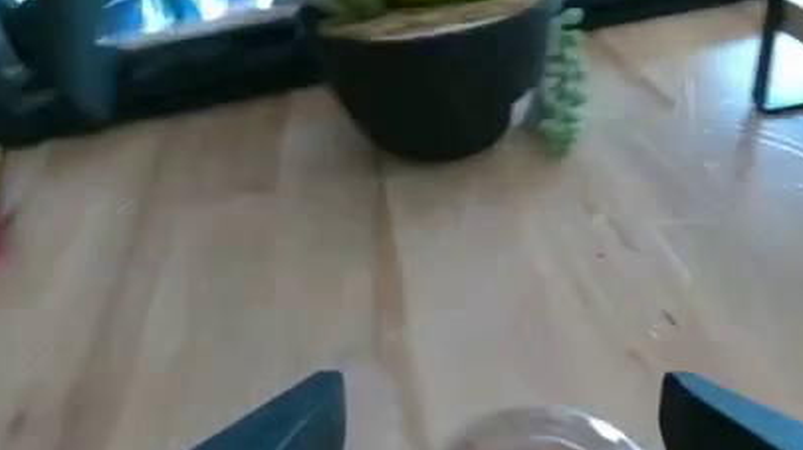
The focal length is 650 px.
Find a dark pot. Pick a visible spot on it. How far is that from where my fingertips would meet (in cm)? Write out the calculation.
Where the fingertips would meet: at (511, 397), depth ≈ 10.9 cm
Dark pot: at (427, 88), depth ≈ 23.9 cm
Forward = object depth - fingertip depth = 23.9 - 10.9 = 13.0 cm
Right of the fingertips ≈ -1.9 cm
Down from the fingertips ≈ -9.3 cm
Distance = √(forward² + right² + down²) = √(13.0² + (-1.9)² + (-9.3)²) = 16.1 cm
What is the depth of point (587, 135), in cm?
27.3
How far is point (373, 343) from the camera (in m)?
0.19
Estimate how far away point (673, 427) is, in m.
0.10
